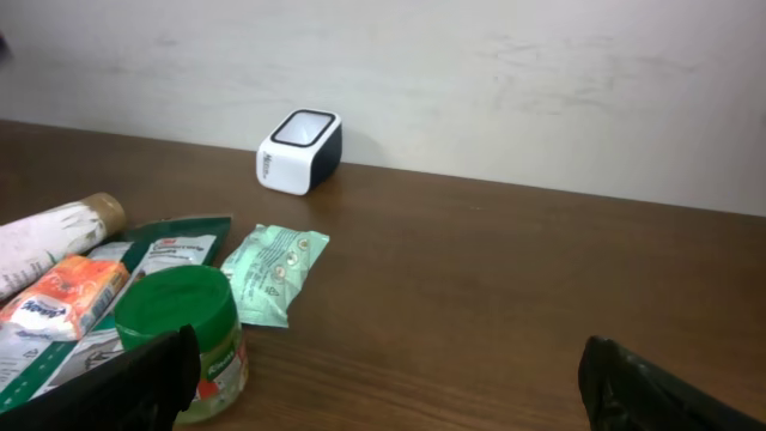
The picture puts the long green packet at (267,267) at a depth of 13.3 inches.
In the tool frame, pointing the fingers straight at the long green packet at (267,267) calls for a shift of 3.9 inches to the left and 4.4 inches down.
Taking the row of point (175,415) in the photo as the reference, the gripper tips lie above it.
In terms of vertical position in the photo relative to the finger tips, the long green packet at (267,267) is further up.
